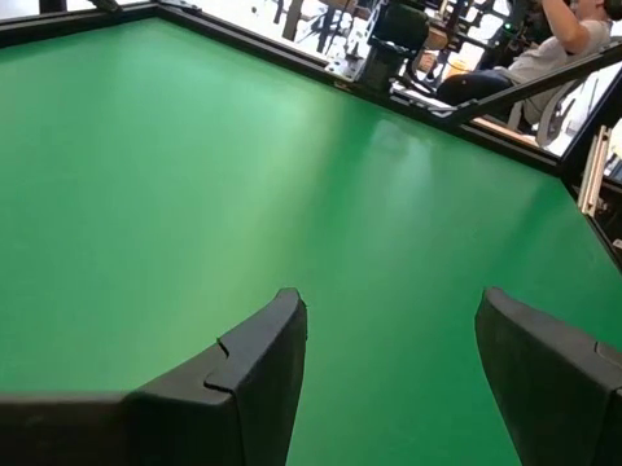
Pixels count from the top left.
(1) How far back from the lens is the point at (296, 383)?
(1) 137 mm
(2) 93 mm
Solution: (2) 93 mm
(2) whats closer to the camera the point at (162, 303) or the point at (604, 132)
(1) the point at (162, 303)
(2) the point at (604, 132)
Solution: (1) the point at (162, 303)
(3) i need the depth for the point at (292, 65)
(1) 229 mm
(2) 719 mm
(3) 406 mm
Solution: (2) 719 mm
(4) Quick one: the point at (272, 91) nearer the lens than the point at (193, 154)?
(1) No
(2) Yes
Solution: (1) No
